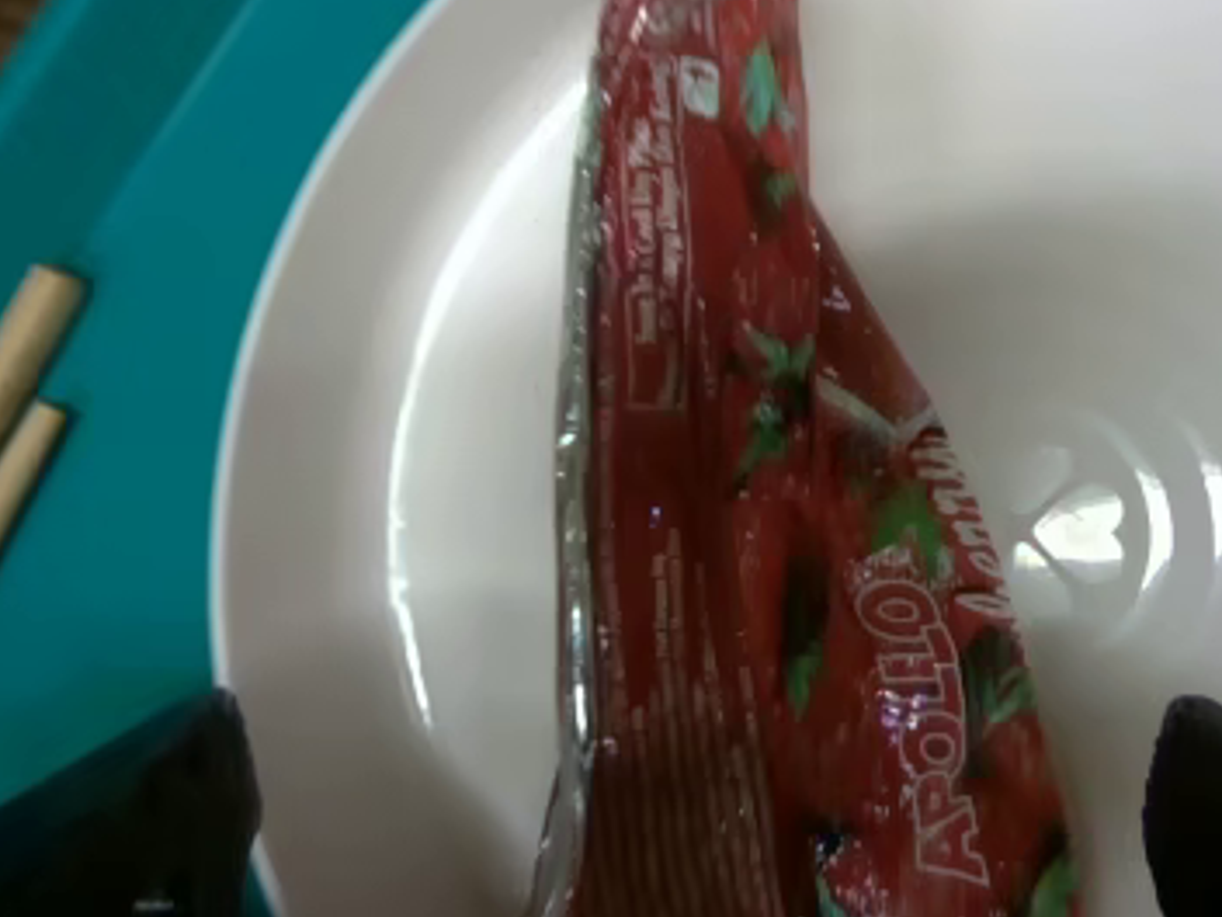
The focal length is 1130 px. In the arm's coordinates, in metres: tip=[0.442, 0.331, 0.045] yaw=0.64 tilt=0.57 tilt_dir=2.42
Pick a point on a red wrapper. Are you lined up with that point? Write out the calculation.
Red wrapper: at (810, 821)
Where the gripper would land: (719, 713)
Offset right in the picture ≈ 0.009 m
Offset up in the picture ≈ -0.010 m
Picture right, in the arm's axes = (cos(yaw), sin(yaw)) = (cos(0.64), sin(0.64)) = (0.802, 0.597)
Picture up, in the arm's axes = (-sin(yaw), cos(yaw)) = (-0.597, 0.802)
Move = offset right * picture right + offset up * picture up = 0.009 * (0.802, 0.597) + (-0.010) * (-0.597, 0.802) = (0.013, -0.003) m
Goal = tip + move = (0.442, 0.331) + (0.013, -0.003) = (0.455, 0.328) m
Distance to move = sqrt(0.013^2 + (-0.003)^2) = 0.013 m
Lined up (within 0.02 m)? 0.013 < 0.02, so yes
